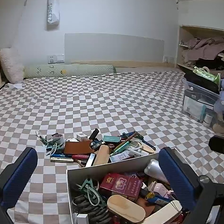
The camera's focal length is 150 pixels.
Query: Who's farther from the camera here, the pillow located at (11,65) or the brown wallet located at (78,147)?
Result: The pillow
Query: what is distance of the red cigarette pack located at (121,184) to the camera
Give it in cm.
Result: 30.4 centimetres
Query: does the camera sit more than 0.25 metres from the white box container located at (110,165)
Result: Yes
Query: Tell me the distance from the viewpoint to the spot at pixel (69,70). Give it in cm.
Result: 128.4 centimetres
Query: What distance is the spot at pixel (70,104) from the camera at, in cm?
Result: 83.3 centimetres
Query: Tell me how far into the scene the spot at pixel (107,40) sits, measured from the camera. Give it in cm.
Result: 137.1 centimetres
